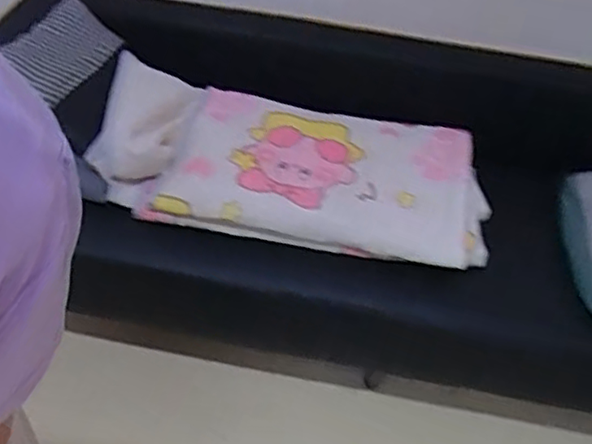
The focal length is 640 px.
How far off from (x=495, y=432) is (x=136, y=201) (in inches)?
36.26

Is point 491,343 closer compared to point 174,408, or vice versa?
point 491,343

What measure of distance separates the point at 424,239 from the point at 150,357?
671 millimetres

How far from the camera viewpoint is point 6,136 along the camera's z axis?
0.205 metres

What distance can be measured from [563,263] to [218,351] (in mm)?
746

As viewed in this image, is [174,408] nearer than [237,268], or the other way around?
[237,268]

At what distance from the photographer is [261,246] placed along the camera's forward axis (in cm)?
122.4

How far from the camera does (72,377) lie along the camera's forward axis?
1344 mm

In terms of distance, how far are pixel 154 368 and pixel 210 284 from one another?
0.333 m

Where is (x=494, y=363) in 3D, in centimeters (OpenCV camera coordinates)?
(36.5, 25.9, 118.9)

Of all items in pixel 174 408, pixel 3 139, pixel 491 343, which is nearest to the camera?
pixel 3 139

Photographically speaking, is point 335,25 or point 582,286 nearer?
point 582,286

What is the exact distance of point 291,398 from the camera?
1.415m

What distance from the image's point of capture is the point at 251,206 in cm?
115.8

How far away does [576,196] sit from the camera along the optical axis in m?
1.254

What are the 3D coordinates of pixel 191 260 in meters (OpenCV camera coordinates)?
(-0.198, 0.073, 1.207)

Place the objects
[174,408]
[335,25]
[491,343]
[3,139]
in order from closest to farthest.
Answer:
[3,139]
[491,343]
[174,408]
[335,25]

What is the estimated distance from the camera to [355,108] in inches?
58.63

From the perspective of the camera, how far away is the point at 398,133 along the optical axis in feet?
4.573

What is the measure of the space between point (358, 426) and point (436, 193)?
1.747ft

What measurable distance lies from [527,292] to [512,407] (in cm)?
39.7

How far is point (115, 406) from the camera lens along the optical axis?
1.339 meters

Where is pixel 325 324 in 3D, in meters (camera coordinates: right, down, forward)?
(0.056, 0.192, 1.208)
